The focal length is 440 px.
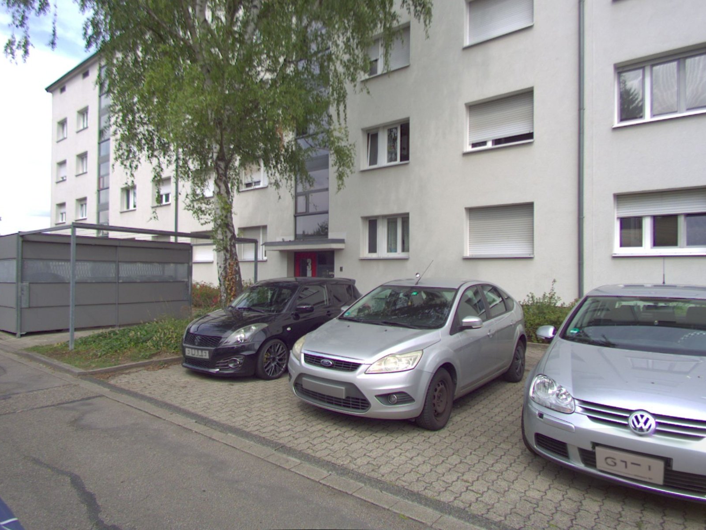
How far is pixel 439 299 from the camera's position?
7.68 m

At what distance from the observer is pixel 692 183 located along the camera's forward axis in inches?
365

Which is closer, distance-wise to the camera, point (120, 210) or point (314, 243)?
point (314, 243)

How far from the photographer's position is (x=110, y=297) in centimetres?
1098

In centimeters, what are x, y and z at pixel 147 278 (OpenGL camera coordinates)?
(-568, -37, -1180)

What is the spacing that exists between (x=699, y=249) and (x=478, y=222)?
15.0 feet

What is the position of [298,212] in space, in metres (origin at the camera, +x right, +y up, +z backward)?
(-2.00, 1.87, -15.86)

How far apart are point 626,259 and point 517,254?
2.33m

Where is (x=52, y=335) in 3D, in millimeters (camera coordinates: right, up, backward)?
(-7015, -1607, -9808)

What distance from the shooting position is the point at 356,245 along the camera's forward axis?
14.1 meters

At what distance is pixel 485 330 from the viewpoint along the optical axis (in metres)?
5.24

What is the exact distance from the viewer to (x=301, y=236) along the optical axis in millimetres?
16018

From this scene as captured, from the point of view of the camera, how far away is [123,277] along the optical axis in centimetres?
1126

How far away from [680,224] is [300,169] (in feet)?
29.0

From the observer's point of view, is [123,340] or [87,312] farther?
[87,312]

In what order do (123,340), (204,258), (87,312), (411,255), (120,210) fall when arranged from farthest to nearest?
(120,210) → (204,258) → (411,255) → (87,312) → (123,340)

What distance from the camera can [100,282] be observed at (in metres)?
10.8

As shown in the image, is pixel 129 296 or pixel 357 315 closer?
pixel 357 315

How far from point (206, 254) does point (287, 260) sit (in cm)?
527

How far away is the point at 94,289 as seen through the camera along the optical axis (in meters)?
10.6

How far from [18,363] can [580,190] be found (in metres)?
11.8

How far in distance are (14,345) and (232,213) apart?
5290 millimetres

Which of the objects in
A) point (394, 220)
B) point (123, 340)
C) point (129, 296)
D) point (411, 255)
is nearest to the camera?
point (123, 340)
